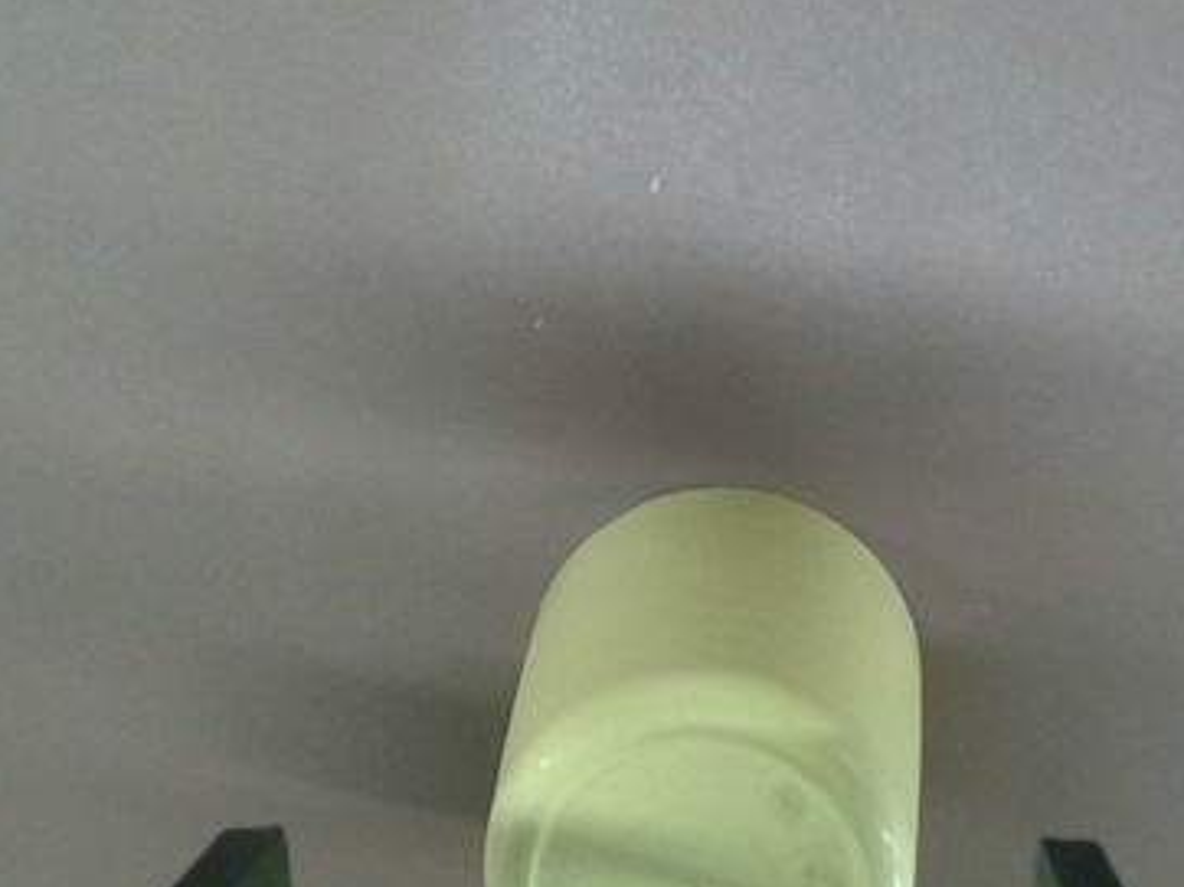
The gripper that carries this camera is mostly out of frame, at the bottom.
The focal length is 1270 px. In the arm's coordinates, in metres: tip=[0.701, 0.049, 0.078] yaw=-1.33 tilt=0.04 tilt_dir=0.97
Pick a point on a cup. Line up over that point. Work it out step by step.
Cup: pixel (708, 780)
Spot straight below the gripper: (673, 868)
Offset right in the picture ≈ 0.004 m
Offset up in the picture ≈ 0.013 m
Picture right, in the arm's axes = (cos(yaw), sin(yaw)) = (cos(-1.33), sin(-1.33)) = (0.238, -0.971)
Picture up, in the arm's axes = (-sin(yaw), cos(yaw)) = (0.971, 0.238)
Move = offset right × picture right + offset up × picture up = 0.004 × (0.238, -0.971) + 0.013 × (0.971, 0.238) = (0.014, -0.001) m
Target = tip + move = (0.701, 0.049) + (0.014, -0.001) = (0.715, 0.048) m
Distance to move = √(0.014² + (-0.001)²) = 0.014 m
Lined up before the move (within 0.02 m)? 0.014 < 0.02, so yes
